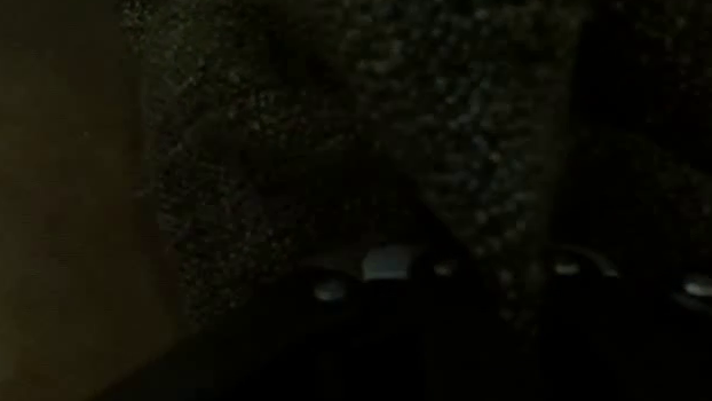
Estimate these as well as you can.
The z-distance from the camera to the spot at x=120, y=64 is 36.4 centimetres.
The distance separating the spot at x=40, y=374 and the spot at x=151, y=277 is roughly 6.0 centimetres.
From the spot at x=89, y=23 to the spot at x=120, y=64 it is 2.4 centimetres.
